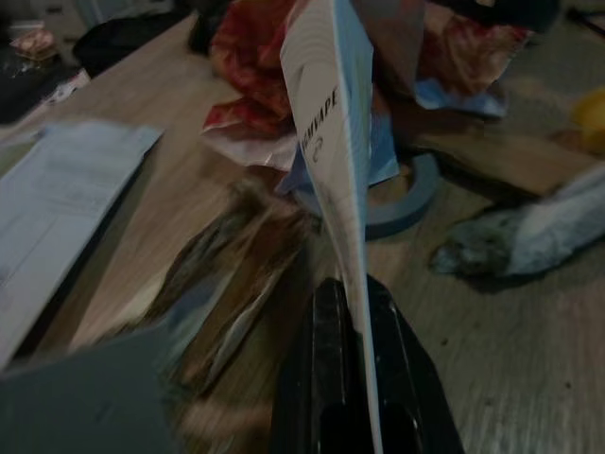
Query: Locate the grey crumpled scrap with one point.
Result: (529, 237)
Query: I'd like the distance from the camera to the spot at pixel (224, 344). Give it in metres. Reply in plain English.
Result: About 0.119 metres.
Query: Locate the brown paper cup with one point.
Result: I can't find the brown paper cup in this picture.
